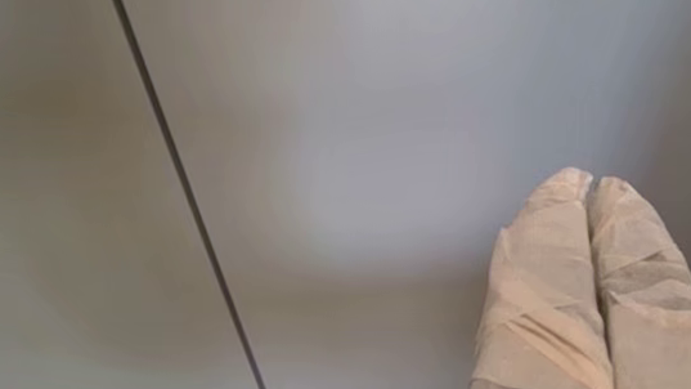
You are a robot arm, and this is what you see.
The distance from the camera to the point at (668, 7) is 17 in.
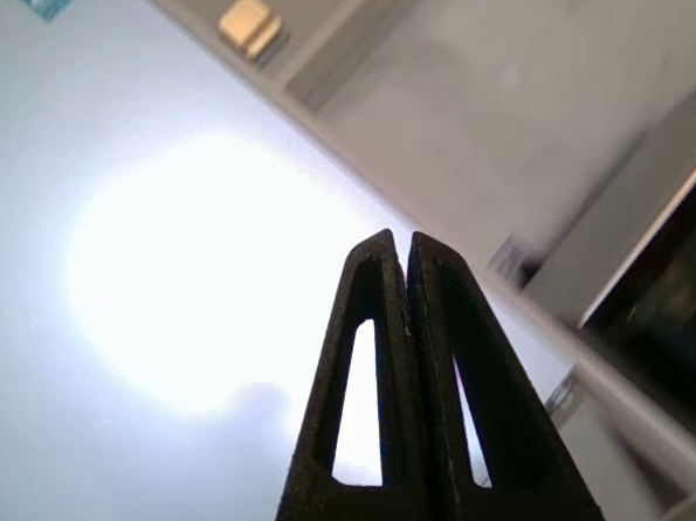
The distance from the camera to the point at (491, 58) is 58 in.
